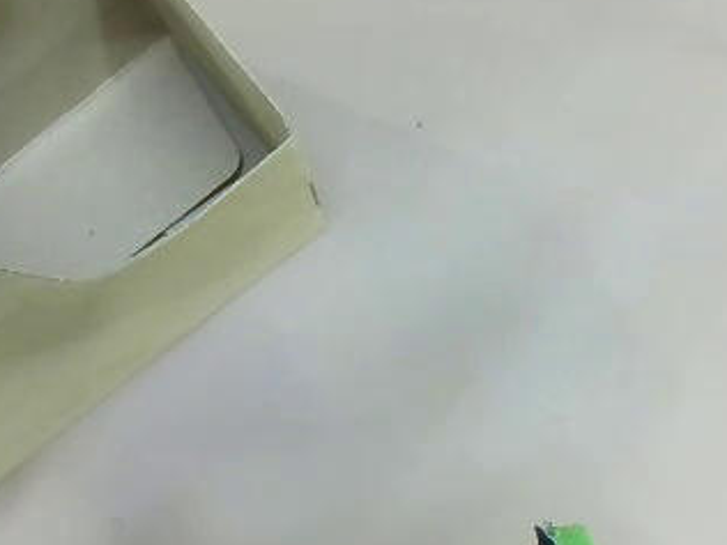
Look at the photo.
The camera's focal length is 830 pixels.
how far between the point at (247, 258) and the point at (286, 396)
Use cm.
4.4 cm

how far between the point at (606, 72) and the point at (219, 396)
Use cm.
15.6 cm

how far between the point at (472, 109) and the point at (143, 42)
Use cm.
10.5 cm

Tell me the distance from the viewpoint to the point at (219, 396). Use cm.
24.0 cm

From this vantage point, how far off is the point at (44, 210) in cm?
25.2 cm

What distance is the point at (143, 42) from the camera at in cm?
25.1 cm

